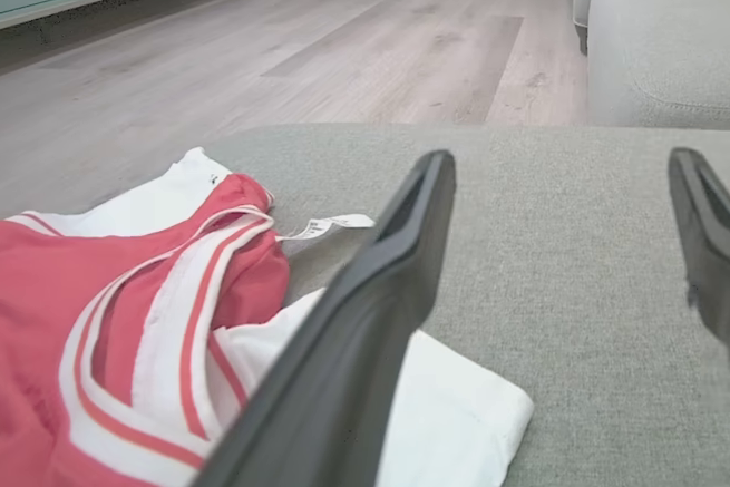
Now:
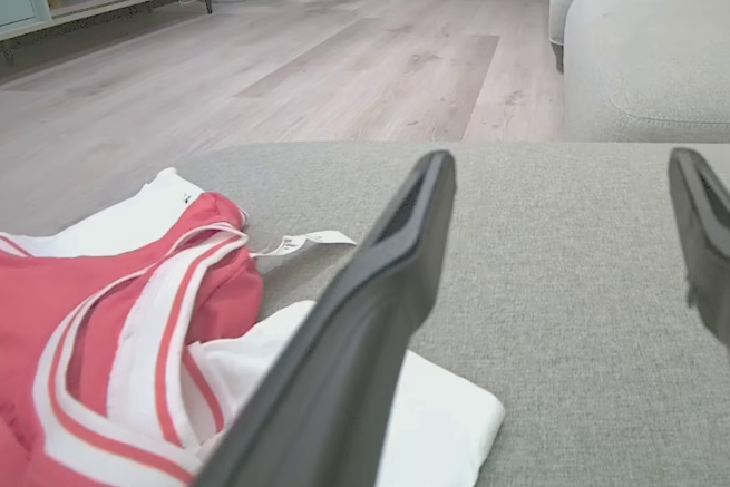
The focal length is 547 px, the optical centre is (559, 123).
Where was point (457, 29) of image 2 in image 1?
[481, 10]
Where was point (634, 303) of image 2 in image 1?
[666, 297]
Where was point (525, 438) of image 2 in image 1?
[554, 435]
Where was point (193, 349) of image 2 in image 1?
[218, 334]
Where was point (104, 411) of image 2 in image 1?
[128, 399]
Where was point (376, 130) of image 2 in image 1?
[399, 111]
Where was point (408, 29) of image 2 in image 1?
[432, 10]
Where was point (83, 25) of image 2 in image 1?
[114, 3]
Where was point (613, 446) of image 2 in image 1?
[645, 446]
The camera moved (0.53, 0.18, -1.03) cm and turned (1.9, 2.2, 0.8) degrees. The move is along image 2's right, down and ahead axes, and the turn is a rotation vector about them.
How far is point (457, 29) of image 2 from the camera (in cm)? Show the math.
Same point in image 1: (481, 10)
Lens distortion: small
Corrected for the turn = (481, 10) rotated by (-1.9, -2.2, -0.8) degrees = (459, 29)
Disparity in x = 459 - 457 = 2 px, too small to triangulate
Depth by eye: about 249.4 cm
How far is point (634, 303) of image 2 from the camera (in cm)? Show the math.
Same point in image 1: (666, 297)
Lens distortion: small
Corrected for the turn = (666, 297) rotated by (-1.9, -2.2, -0.8) degrees = (648, 315)
Disparity in x = 648 - 634 = 14 px
Pixels from centre = 648 - 559 = 89 px
Depth = (focal length * move right - pixels from centre * move ahead) / disparity = (547 * 0.53 - 89 * (-1.03)) / 14 = (289.91 - (-91.67)) / 14 = 381.58 / 14 = 27.3 cm
